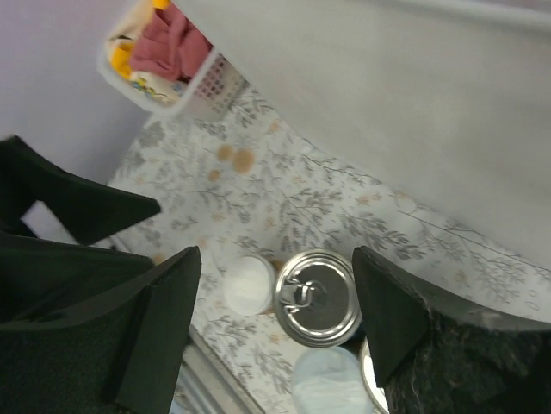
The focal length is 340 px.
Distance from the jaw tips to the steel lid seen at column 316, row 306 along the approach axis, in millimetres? 44 millimetres
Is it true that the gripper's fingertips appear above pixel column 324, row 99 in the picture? no
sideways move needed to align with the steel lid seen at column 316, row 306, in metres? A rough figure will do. right by 0.03 metres
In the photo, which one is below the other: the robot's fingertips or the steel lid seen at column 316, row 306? the steel lid seen at column 316, row 306
